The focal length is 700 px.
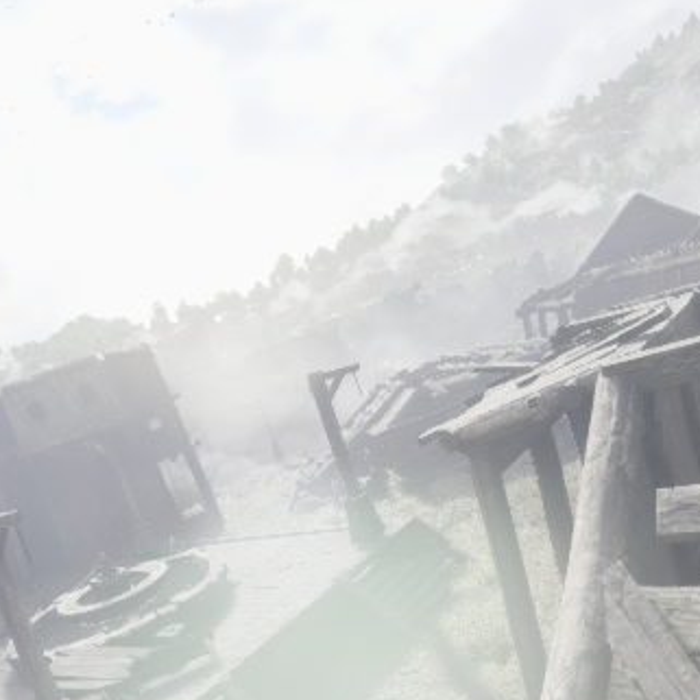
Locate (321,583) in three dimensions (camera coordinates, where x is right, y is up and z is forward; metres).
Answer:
(-0.74, -5.76, 16.48)

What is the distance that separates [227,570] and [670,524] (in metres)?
13.6

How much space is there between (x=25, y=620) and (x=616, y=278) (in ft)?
111

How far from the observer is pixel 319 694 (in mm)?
14134

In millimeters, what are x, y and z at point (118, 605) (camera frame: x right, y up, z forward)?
(-5808, -6412, 16192)

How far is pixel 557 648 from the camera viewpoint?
6344mm

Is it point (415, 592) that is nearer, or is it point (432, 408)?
point (415, 592)

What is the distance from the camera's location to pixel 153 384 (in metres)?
33.5

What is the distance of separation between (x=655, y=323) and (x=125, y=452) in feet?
91.2

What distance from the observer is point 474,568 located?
17813mm

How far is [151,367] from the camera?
1320 inches

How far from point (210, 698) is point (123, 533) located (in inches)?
858

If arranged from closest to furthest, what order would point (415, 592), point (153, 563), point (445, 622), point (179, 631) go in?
1. point (179, 631)
2. point (445, 622)
3. point (415, 592)
4. point (153, 563)

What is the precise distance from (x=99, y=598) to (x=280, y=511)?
14.8 meters

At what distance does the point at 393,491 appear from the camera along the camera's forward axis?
29125 mm

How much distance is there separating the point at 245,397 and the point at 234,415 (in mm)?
3329

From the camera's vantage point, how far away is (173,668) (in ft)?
45.2

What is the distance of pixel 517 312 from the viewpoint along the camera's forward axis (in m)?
44.3

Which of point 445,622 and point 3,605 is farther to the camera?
point 445,622

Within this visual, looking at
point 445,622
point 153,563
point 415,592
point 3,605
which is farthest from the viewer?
point 153,563

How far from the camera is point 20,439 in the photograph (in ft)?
96.5

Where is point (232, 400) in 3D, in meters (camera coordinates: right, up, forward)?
(-11.88, -5.23, 67.78)

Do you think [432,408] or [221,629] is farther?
[432,408]
